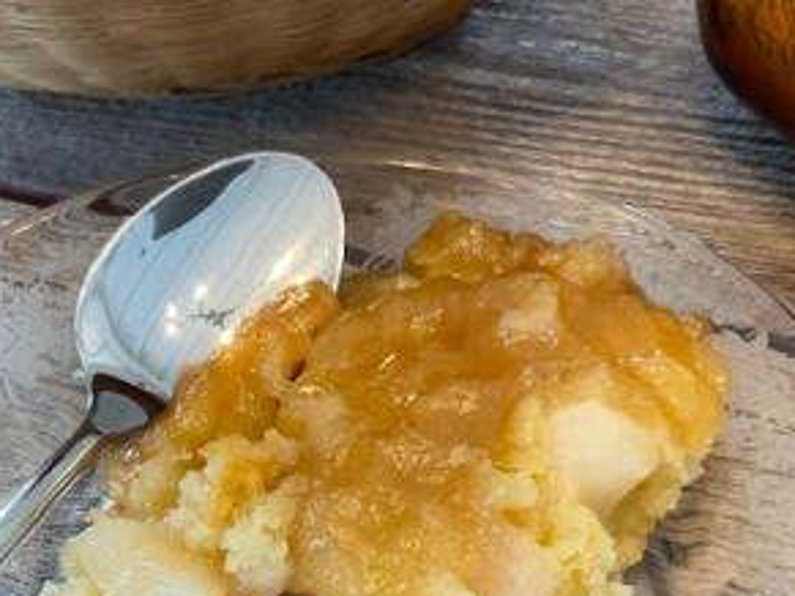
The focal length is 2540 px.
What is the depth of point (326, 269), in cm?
43.8
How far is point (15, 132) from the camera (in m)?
0.52
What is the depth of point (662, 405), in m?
0.40
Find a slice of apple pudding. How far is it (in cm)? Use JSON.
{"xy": [378, 509], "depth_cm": 38.4}
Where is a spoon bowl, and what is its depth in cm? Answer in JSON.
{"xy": [206, 266], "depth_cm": 43.7}
